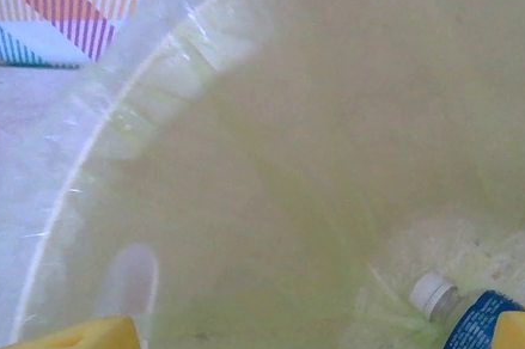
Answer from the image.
Were the photo reflected across its vertical midline, where would the bottle seen at (475, 332) end up, left or right?
Options: left | right
Answer: left
Which side of the bottle seen at (475, 332) do I nudge, left or right, so it ends up farther from the middle of the image?
Options: left | right
Answer: left
